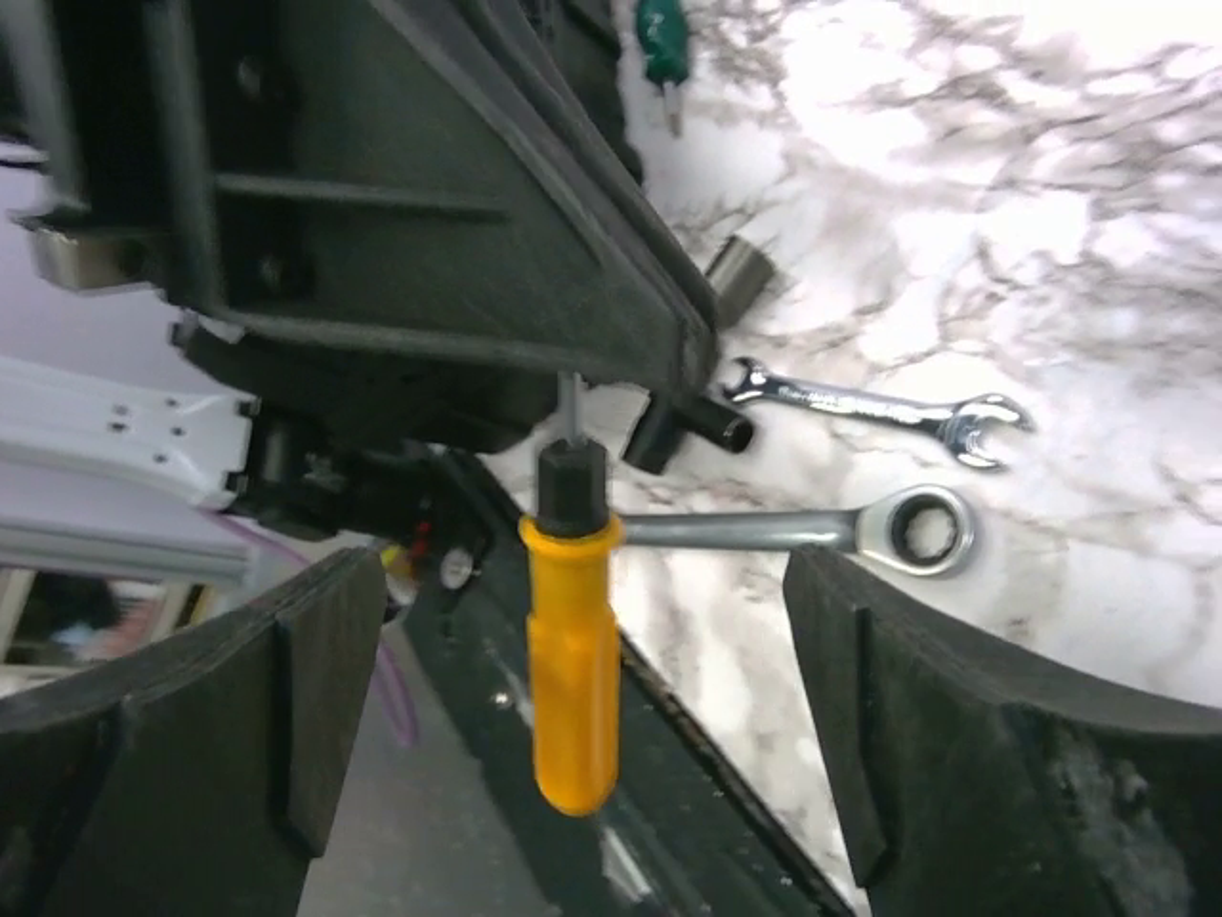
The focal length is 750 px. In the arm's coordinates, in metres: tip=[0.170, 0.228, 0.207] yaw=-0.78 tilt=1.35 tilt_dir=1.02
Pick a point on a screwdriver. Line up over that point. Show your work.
Screwdriver: at (569, 539)
Spot straight below the gripper: (585, 561)
Error right in the picture ~ 0.011 m, ignoring height (the point only appears left of the landing spot because of the viewpoint)
Error up in the picture ~ 0.000 m
Picture right, in the arm's axes = (cos(yaw), sin(yaw)) = (cos(-0.78), sin(-0.78)) = (0.711, -0.703)
Picture up, in the arm's axes = (-sin(yaw), cos(yaw)) = (0.703, 0.711)
Move = error right * picture right + error up * picture up = 0.011 * (0.711, -0.703) + 0.000 * (0.703, 0.711) = (0.008, -0.008) m
Target = tip + move = (0.170, 0.228) + (0.008, -0.008) = (0.178, 0.220) m
Distance to move = sqrt(0.008**2 + (-0.008)**2) = 0.011 m
Lined up already (within 0.02 m)? 0.011 < 0.02, so yes
